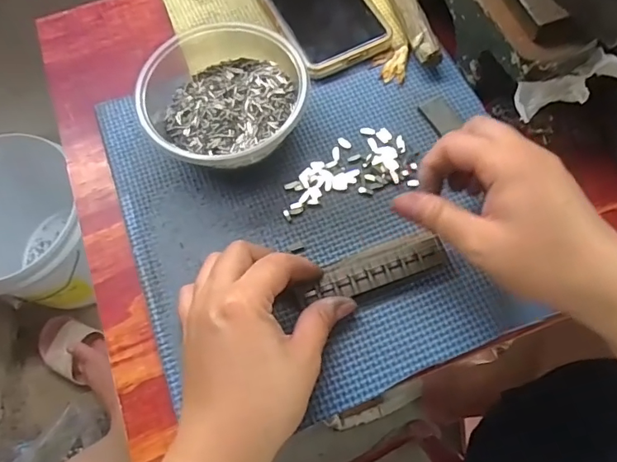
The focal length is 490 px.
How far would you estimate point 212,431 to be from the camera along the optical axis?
237mm

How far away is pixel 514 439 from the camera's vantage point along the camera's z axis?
0.53 metres

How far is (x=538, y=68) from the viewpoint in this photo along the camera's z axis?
304 millimetres

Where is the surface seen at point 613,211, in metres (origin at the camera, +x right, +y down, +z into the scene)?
(0.212, -0.013, 0.339)

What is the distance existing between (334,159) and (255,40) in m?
0.10

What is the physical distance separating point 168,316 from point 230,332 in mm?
91

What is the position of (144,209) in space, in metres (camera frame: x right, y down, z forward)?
(-0.117, -0.015, 0.347)

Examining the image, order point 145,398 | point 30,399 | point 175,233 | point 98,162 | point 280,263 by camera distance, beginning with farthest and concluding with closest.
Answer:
point 30,399
point 98,162
point 175,233
point 145,398
point 280,263

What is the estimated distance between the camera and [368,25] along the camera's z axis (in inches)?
15.33

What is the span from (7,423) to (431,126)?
995mm

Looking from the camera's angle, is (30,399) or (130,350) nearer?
(130,350)

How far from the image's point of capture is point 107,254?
0.34 m

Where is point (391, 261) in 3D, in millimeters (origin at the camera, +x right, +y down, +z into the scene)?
(53, 20, 311)

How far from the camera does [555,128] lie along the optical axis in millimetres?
343

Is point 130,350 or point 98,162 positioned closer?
point 130,350

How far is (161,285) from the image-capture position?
326 millimetres

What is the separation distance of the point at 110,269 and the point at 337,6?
27.2 cm

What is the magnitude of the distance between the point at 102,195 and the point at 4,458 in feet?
2.52

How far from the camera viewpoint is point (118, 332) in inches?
12.74

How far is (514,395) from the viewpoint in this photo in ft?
1.80

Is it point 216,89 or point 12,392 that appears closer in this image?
point 216,89

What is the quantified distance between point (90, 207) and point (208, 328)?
0.550ft

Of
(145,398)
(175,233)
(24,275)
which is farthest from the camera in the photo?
(24,275)
